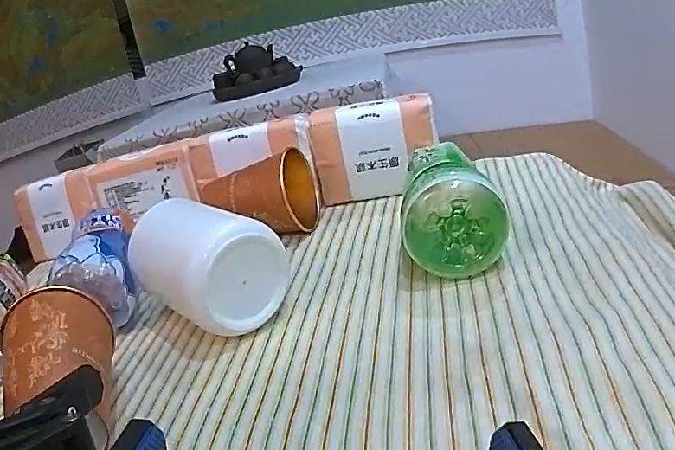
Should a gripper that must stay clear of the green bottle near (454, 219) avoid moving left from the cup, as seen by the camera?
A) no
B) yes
A) no
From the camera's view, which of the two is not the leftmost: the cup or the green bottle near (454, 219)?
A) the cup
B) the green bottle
B) the green bottle
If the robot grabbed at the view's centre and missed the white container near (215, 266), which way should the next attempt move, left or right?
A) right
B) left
B) left
